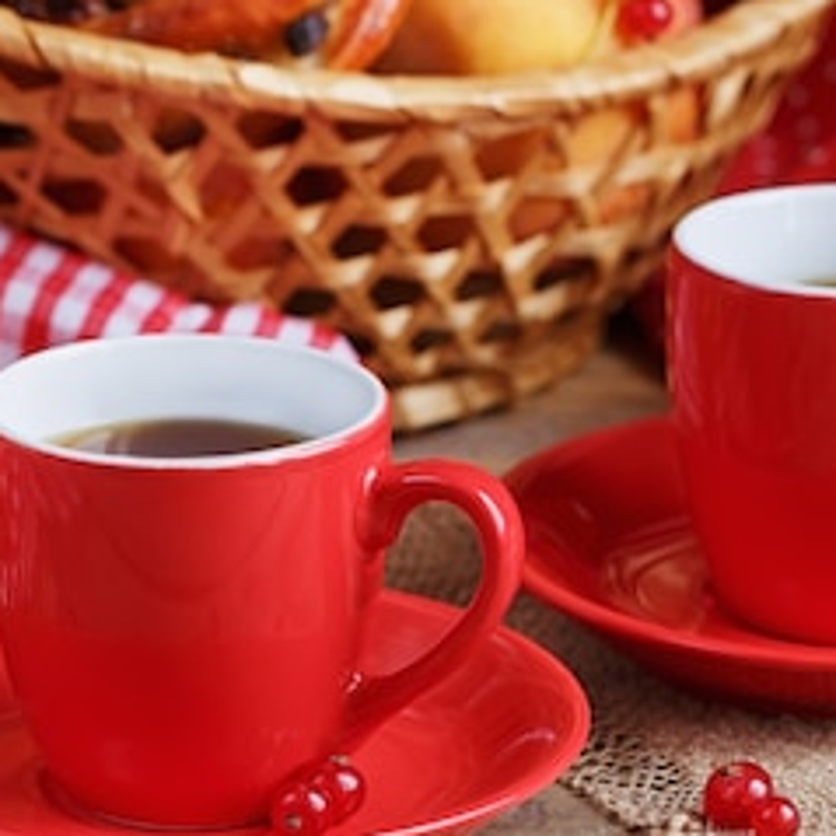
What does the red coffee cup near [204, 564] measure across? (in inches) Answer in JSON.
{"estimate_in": 3.2}
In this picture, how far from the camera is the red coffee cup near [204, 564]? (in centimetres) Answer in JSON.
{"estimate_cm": 74.4}
